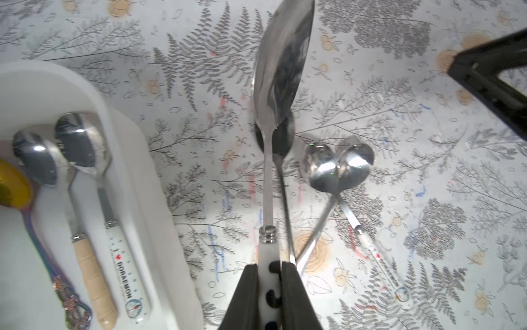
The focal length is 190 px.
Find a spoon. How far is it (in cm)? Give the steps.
Location: (79, 136)
Endpoints: (69, 113), (150, 311)
Apparent size = sqrt((150 - 69)^2 + (311 - 113)^2) = 214 px
Real size ≈ 16.8 cm
Depth = focal length * real size / apparent size = 190 * 16.8 / 214 = 14.9 cm
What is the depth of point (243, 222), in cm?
18.0
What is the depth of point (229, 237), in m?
0.178
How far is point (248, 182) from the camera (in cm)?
18.2
